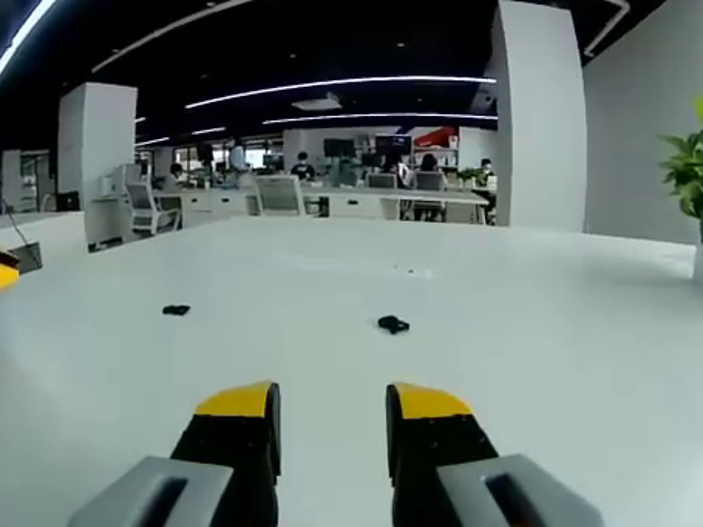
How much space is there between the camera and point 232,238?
79.0 cm

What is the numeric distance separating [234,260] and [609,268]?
2.529 ft

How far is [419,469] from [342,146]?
442.0 centimetres

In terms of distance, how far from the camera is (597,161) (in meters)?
2.572

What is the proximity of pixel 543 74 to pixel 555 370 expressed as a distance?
2.251m

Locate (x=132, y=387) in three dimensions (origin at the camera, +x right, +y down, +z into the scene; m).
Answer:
(-0.173, 0.102, 0.204)

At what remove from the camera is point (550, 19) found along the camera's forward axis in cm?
148.8

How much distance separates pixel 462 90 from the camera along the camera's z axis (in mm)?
4149

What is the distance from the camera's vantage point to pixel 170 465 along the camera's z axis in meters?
0.057

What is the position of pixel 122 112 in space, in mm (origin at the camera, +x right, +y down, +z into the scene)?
(-3296, -2150, 3483)

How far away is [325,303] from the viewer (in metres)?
0.400

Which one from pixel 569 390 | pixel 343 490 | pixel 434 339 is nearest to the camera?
pixel 343 490

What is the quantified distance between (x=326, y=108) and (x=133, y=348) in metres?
4.683

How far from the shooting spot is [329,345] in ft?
0.984

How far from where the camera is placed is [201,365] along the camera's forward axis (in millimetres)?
251

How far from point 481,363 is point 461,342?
0.043m

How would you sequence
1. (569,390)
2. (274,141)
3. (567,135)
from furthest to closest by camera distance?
(274,141) > (567,135) > (569,390)

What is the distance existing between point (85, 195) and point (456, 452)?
4.675 metres

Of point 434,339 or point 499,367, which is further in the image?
point 434,339

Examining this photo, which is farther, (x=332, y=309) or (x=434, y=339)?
(x=332, y=309)

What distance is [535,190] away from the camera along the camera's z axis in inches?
74.25

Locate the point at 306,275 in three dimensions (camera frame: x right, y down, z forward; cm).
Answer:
(-7.0, 1.9, 50.6)

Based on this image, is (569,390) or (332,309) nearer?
(569,390)
